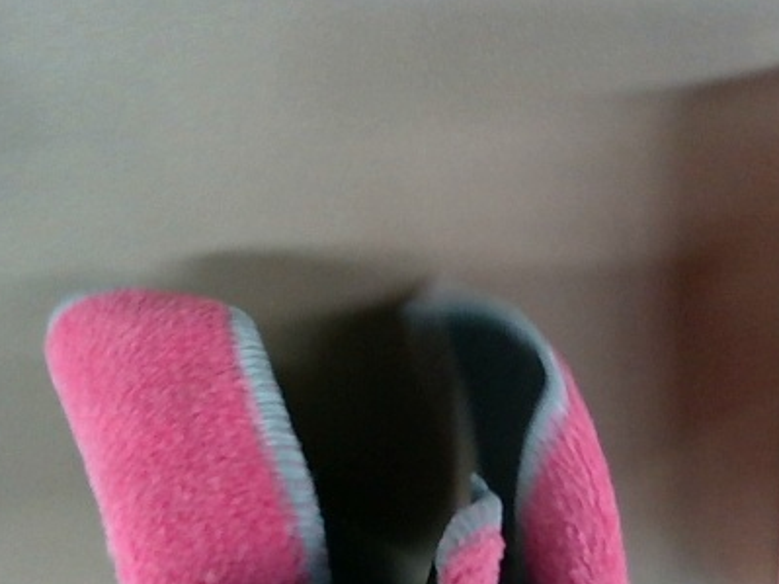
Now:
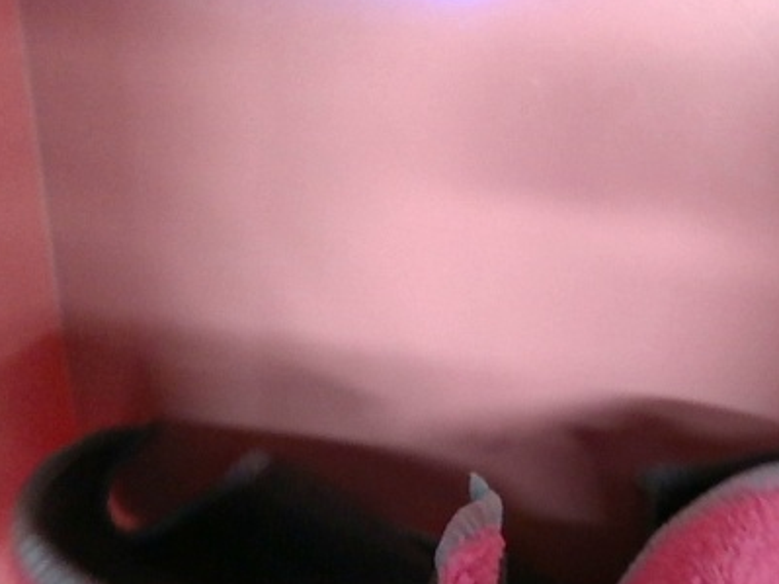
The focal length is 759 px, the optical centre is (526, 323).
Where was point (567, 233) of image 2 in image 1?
out of view
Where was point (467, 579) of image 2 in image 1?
on the gripper
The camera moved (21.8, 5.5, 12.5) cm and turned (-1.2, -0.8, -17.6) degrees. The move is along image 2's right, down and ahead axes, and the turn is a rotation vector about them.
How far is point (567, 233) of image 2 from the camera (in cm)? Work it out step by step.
Match in image 1: out of view, so can't triangulate
Depth by eye ≈ 17.7 cm
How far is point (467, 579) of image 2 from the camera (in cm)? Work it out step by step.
Match in image 1: it moves with the camera, so can't triangulate
Depth by eye ≈ 14.2 cm
